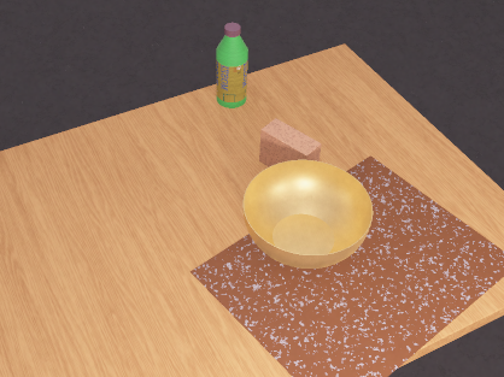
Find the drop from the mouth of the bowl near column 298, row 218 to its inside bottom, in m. 0.08
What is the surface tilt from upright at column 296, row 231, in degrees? 90
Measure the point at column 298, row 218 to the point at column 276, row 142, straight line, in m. 0.14
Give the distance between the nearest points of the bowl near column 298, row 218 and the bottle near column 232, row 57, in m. 0.26
